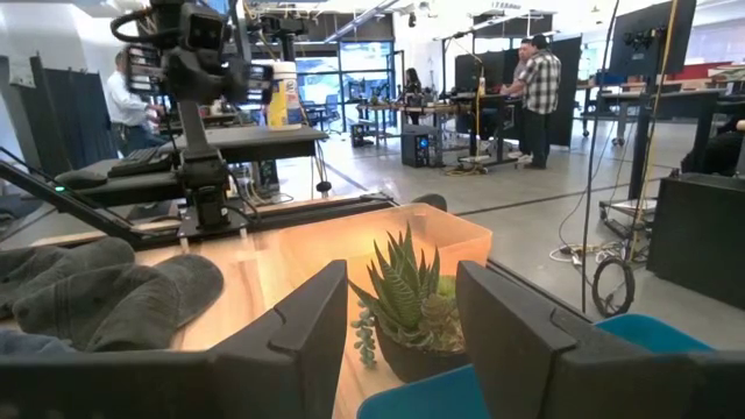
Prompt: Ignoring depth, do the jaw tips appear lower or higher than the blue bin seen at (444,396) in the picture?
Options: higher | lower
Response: higher

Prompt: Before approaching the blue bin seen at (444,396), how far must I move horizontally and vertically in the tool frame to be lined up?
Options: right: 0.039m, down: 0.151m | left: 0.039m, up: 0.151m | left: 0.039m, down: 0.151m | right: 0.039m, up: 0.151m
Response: right: 0.039m, down: 0.151m

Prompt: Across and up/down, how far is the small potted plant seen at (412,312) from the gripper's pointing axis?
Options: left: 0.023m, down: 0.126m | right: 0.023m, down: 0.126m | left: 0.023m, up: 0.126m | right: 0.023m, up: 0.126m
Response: right: 0.023m, down: 0.126m

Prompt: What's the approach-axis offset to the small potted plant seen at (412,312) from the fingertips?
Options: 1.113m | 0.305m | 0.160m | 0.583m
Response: 0.160m

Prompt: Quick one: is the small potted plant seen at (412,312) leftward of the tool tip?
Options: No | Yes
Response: No

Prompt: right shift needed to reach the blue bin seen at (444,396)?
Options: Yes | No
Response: Yes

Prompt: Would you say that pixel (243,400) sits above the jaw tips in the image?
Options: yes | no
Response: no

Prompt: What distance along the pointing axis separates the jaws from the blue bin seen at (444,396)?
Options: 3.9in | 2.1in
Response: 3.9in

